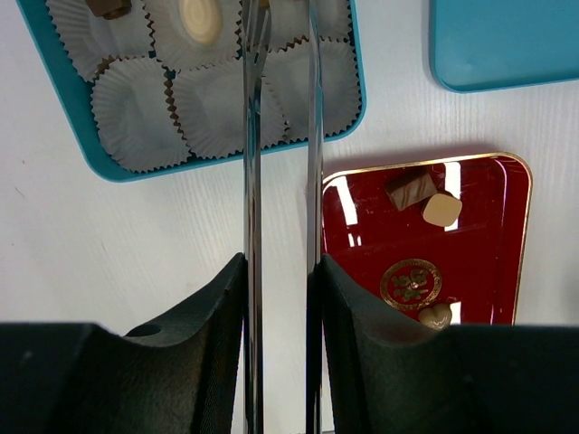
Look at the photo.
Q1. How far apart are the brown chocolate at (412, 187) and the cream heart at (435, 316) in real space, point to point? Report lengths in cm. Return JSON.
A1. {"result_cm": 12.9}

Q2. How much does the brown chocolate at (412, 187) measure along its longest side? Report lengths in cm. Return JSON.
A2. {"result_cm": 3.4}

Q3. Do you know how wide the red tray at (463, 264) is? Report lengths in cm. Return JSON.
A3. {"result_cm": 16.2}

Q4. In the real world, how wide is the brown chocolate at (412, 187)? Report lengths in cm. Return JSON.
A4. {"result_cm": 2.4}

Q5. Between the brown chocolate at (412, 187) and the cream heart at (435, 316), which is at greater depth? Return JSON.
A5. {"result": "cream heart"}

